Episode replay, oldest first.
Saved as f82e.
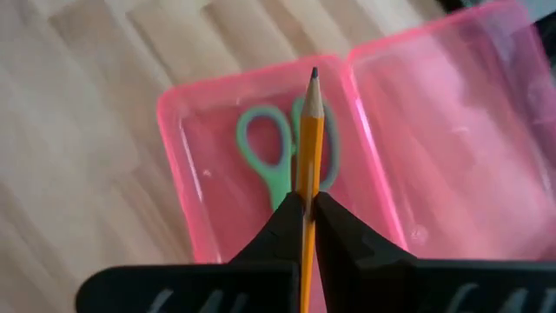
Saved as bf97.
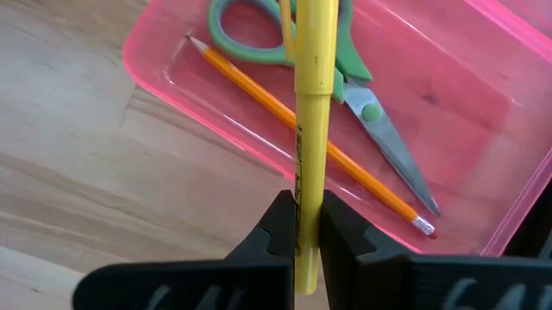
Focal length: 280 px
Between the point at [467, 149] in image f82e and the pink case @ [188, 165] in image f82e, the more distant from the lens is the point at [467, 149] in image f82e.
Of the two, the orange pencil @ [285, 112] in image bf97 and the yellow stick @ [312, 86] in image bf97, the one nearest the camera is the yellow stick.
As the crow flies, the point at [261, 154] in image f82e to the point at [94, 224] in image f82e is 11.9 centimeters.
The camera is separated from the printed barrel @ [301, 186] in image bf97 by 9.0 centimeters.
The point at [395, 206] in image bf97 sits 17.3 centimeters from the camera.
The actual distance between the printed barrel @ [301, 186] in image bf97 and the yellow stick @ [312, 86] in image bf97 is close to 3.1 centimeters.
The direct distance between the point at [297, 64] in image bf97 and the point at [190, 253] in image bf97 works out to 14.0 centimeters.
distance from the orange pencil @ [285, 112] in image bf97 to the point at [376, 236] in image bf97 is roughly 10.7 centimeters
